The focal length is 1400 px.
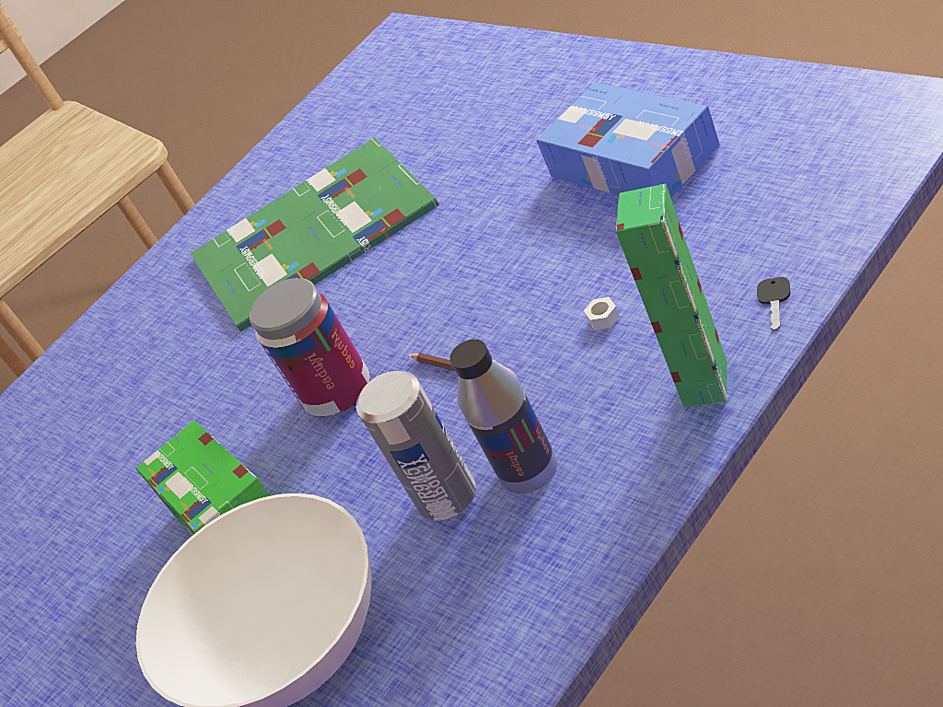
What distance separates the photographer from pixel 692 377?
1.117 meters

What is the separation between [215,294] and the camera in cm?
149.7

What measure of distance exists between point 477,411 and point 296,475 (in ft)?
0.811

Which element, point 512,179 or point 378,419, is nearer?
point 378,419

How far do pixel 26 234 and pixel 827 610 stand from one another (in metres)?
1.486

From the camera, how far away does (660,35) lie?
3016 mm

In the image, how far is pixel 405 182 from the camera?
4.911 feet

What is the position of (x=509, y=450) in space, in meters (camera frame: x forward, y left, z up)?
(1.105, -0.030, -0.077)

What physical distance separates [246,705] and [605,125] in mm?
667

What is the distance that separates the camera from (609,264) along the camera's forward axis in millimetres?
1300

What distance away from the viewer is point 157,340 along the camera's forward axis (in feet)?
4.843

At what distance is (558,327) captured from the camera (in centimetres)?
126.6

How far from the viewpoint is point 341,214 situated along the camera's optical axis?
4.920ft

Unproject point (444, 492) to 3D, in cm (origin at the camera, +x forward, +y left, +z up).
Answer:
(112.5, 2.2, -11.1)

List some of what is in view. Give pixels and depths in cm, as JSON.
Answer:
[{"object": "nut", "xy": [604, 318], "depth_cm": 123.2}, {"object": "bottle", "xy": [502, 419], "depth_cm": 108.2}]

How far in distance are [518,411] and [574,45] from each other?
638 mm

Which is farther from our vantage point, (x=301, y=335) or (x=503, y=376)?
(x=301, y=335)

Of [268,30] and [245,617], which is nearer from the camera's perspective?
[245,617]
